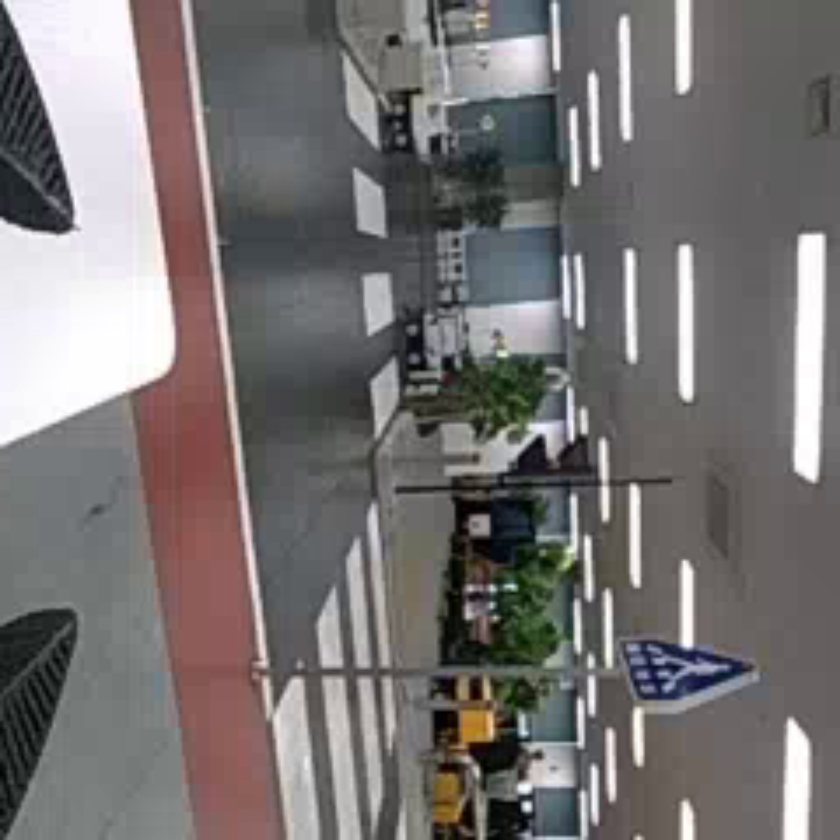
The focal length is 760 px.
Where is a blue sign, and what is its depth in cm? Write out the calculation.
Position in the image: (680, 673)
Opposite edges: (628, 677), (754, 677)
Span in pixels = 754 − 628 = 126 px
True span ≈ 46.0 cm
Depth = focal length × true span / span in pixels = 760 × 46.0 / 126 = 277.5 cm
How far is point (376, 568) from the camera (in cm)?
656.7
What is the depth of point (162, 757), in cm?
234.4
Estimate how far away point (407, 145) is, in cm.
993.4
